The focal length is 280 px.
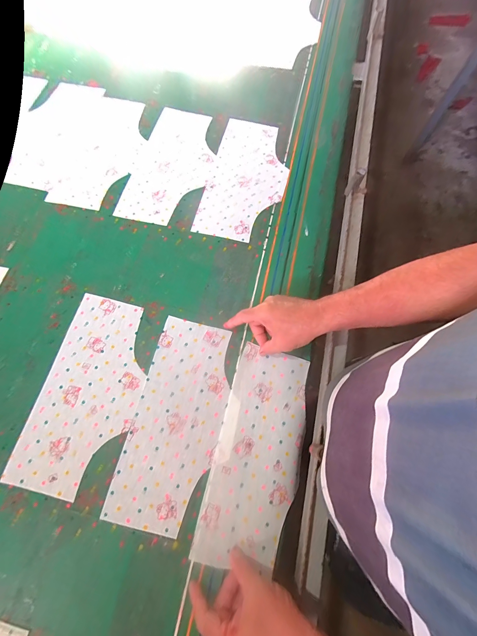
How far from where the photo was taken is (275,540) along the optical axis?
1.379 ft

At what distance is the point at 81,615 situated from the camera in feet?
1.254

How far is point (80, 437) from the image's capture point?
0.461 metres

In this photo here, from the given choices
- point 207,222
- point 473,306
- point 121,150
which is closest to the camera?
point 473,306

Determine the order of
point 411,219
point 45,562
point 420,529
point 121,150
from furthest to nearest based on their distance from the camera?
1. point 411,219
2. point 121,150
3. point 45,562
4. point 420,529

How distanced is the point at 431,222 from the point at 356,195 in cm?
143.4

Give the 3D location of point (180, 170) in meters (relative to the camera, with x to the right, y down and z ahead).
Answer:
(-0.131, -0.336, 0.637)

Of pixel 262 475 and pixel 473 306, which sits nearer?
pixel 473 306

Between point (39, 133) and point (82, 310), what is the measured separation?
1.626 feet

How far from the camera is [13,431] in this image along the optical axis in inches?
18.26

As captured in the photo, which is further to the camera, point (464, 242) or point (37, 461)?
point (464, 242)

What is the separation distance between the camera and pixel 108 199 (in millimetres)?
618

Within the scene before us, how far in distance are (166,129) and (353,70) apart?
53.5cm

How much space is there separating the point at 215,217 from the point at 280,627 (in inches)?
25.07

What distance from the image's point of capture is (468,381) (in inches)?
8.72

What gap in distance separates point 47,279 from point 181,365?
0.319 meters

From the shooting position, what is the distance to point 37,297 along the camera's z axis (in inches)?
21.02

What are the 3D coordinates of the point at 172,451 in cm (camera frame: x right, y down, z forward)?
(-10.6, 21.6, 45.4)

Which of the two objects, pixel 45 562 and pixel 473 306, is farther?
pixel 45 562

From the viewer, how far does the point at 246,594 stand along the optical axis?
35.5cm

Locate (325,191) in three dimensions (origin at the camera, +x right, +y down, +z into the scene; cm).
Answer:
(19.0, -27.7, 61.5)

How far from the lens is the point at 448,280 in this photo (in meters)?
0.356

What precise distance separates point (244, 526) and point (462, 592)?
31.1 centimetres
